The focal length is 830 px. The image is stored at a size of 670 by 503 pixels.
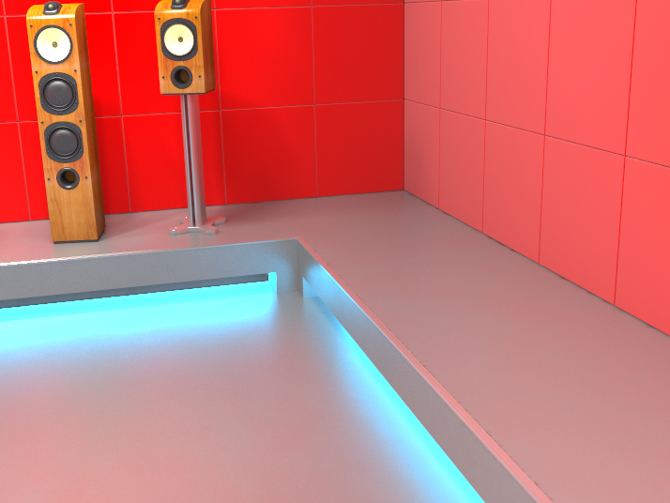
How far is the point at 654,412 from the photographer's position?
2.07 metres

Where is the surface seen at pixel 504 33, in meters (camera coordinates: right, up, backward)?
(0.67, 0.87, -3.35)

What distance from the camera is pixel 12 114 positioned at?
3989 millimetres

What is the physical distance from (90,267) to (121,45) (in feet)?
3.98

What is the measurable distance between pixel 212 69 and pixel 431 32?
109 cm

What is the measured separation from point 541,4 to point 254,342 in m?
1.65

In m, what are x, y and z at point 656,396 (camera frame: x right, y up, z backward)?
(0.82, -0.37, -2.16)

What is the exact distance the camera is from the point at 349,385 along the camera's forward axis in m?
2.82

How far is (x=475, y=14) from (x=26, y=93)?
2.15 m

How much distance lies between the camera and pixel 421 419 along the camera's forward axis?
2.34m

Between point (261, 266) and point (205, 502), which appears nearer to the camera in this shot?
point (205, 502)

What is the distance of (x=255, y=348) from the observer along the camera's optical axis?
10.3ft

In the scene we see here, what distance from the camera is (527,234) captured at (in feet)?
10.9

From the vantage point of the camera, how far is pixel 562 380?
2255mm

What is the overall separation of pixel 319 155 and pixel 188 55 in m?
1.08

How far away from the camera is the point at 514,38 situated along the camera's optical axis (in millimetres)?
3271

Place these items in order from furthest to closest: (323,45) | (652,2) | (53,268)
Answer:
(323,45)
(53,268)
(652,2)

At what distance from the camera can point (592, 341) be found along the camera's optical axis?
2514 mm

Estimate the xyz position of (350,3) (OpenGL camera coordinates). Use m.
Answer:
(0.08, 1.28, -4.30)

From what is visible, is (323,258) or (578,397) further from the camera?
(323,258)

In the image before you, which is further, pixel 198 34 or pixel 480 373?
pixel 198 34

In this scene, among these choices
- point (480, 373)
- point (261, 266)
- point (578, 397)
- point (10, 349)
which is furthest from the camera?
point (261, 266)

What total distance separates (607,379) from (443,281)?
36.0 inches
